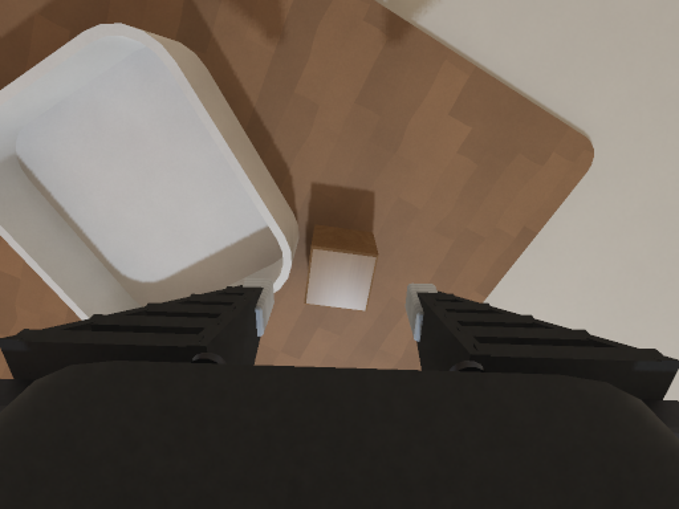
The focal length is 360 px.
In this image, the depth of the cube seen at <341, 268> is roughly 16.0 cm.
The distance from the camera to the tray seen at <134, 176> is 17.0 cm.
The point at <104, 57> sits 13.9 cm from the camera.
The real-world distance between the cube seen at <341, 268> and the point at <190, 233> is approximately 8.0 cm.
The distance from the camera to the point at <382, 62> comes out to 15.3 cm.
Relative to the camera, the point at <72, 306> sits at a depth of 16.5 cm.
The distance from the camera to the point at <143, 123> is 16.0 cm.
